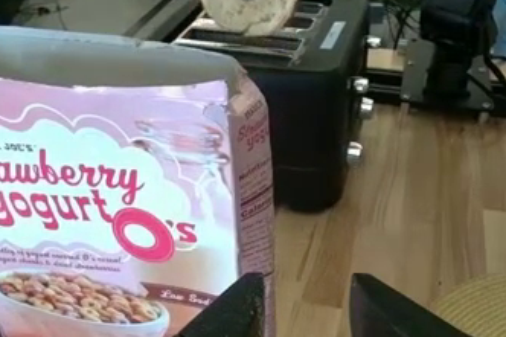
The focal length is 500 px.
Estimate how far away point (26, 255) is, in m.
0.32
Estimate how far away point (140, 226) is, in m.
0.27
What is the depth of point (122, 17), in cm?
334.1
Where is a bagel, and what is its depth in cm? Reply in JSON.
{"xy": [253, 16], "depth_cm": 51.9}
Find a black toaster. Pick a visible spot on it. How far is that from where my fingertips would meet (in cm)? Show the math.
Where the fingertips would meet: pixel (314, 296), depth ~ 11.0 cm
Black toaster: pixel (304, 61), depth ~ 47.6 cm
Ahead = object depth - fingertip depth = 47.6 - 11.0 = 36.6 cm
Right of the fingertips ~ 2.4 cm
Down from the fingertips ~ -16.2 cm
Total distance = sqrt(ahead**2 + right**2 + down**2) = sqrt(36.6**2 + 2.4**2 + (-16.2)**2) = 40.1 cm
